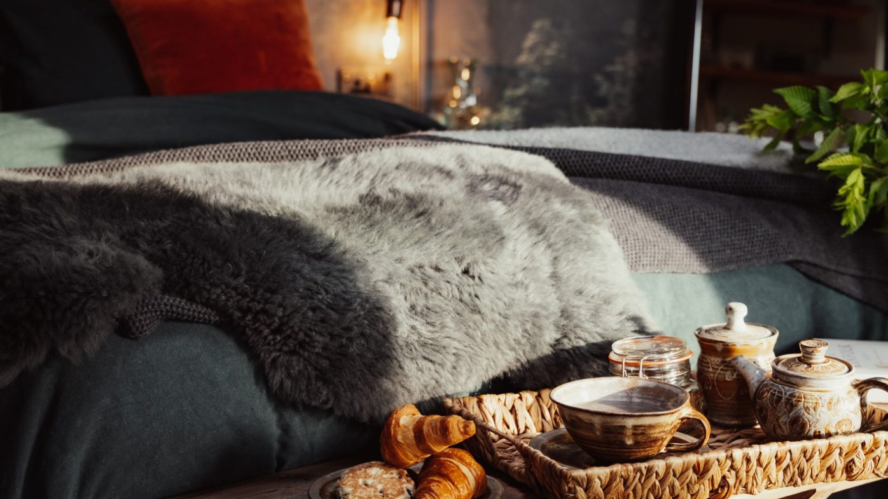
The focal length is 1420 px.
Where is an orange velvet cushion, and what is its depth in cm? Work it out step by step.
Location: (219, 36)
Endpoints: (125, 26), (310, 46)
Apparent span = √((310 - 125)² + (46 - 26)²) = 186 px
Physical span ≈ 37.5 cm
Depth = focal length · physical span / apparent span = 1420 · 37.5 / 186 = 286.3 cm
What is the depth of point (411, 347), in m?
1.431
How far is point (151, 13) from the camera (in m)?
2.812
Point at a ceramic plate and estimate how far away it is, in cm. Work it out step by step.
Location: (332, 480)
Endpoints: (312, 484), (501, 485)
Apparent span = √((501 - 312)² + (485 - 484)²) = 189 px
Physical span ≈ 17.7 cm
Depth = focal length · physical span / apparent span = 1420 · 17.7 / 189 = 133.0 cm
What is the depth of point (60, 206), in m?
1.424
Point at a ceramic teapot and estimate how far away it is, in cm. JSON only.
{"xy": [815, 394], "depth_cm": 142.2}
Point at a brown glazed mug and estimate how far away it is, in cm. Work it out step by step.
Location: (626, 417)
Endpoints: (559, 409), (710, 427)
Apparent span = √((710 - 559)² + (427 - 409)²) = 152 px
Physical span ≈ 14.3 cm
Depth = focal length · physical span / apparent span = 1420 · 14.3 / 152 = 133.6 cm
